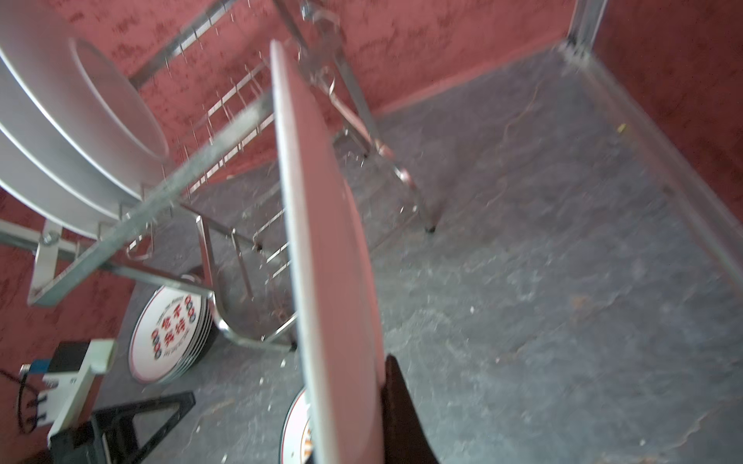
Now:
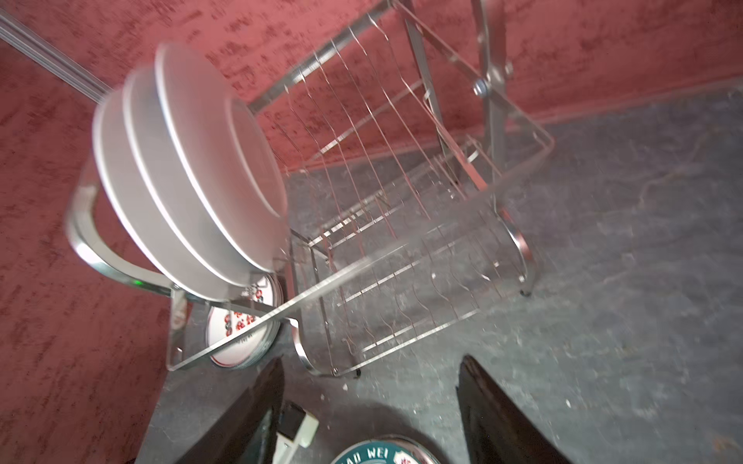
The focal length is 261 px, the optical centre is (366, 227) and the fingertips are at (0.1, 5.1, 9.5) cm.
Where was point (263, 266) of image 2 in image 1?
[131, 190]
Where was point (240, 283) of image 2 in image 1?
[110, 211]
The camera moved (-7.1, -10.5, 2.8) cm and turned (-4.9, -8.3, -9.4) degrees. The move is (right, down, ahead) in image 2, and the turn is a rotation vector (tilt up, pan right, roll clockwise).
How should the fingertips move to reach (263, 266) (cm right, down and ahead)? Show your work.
Match in image 1: (131, 190)
Lens distortion: small
Corrected for the turn = (131, 190) rotated by (4.9, 8.3, 9.4) degrees = (198, 140)
Shift in y = 140 - 266 = -126 px
Pixels from centre = 140 - 227 = -87 px
Depth = (focal length · move down - pixels from centre · move ahead) / shift = (261 · (-10.5) - (-87) · 2.8) / (-126) = (-2740.5 - (-243.6)) / (-126) = -2496.9 / (-126) = 19.8 cm
Right of the camera ≈ -7.8 cm
Down from the camera ≈ 2.8 cm
Offset = (right, down, depth) - fingertips = (-7.8, 2.8, 19.8) - (0.1, 5.1, 9.5) = (-7.9, -2.3, 10.3) cm
If I closed now, would that point be between the fingertips? no
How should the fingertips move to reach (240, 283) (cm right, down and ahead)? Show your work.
Match in image 1: (110, 211)
Lens distortion: small
Corrected for the turn = (110, 211) rotated by (4.9, 8.3, 9.4) degrees = (179, 157)
Shift in y = 157 - 283 = -126 px
Pixels from centre = 157 - 227 = -70 px
Depth = (focal length · move down - pixels from centre · move ahead) / shift = (261 · (-10.5) - (-70) · 2.8) / (-126) = (-2740.5 - (-196)) / (-126) = -2544.5 / (-126) = 20.2 cm
Right of the camera ≈ -9.7 cm
Down from the camera ≈ 4.0 cm
Offset = (right, down, depth) - fingertips = (-9.7, 4.0, 20.2) - (0.1, 5.1, 9.5) = (-9.8, -1.1, 10.7) cm
If I closed now, would that point be between the fingertips? no
